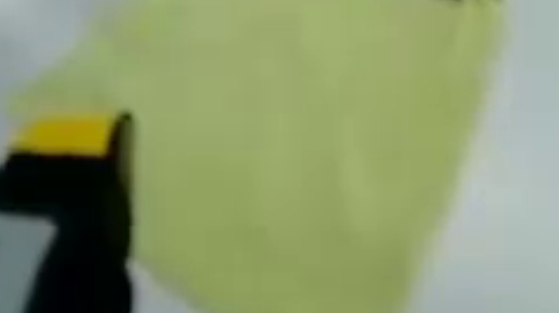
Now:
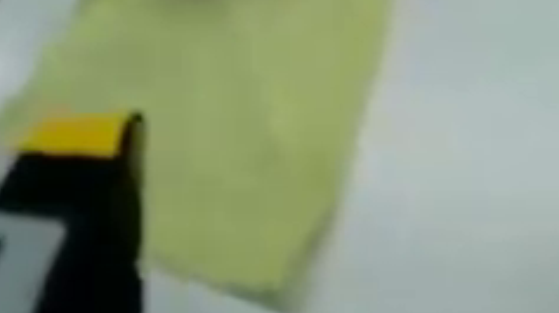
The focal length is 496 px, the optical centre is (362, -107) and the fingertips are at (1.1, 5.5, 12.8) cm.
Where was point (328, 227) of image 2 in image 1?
out of view
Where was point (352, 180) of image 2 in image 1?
[430, 277]
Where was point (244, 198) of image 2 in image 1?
[314, 273]
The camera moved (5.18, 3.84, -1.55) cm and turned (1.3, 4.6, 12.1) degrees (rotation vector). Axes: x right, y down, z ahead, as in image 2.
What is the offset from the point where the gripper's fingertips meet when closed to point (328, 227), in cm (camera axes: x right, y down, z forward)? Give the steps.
In image 1: out of view, so can't triangulate
Depth by eye: about 16.1 cm
Right of the camera: about -1.3 cm
Down from the camera: about 13.1 cm
From the fingertips = (right, down, depth) - fingertips = (-1.3, 13.1, 16.1) - (1.1, 5.5, 12.8) = (-2.4, 7.6, 3.3) cm
Would the fingertips close on that exact spot? no
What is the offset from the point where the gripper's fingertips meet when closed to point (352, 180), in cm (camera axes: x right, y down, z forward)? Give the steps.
In image 1: (430, 277)
Lens distortion: too large to triangulate
Depth by eye: about 17.7 cm
Right of the camera: about -0.4 cm
Down from the camera: about 11.7 cm
From the fingertips = (right, down, depth) - fingertips = (-0.4, 11.7, 17.7) - (1.1, 5.5, 12.8) = (-1.5, 6.2, 4.9) cm
Would the fingertips close on that exact spot? no
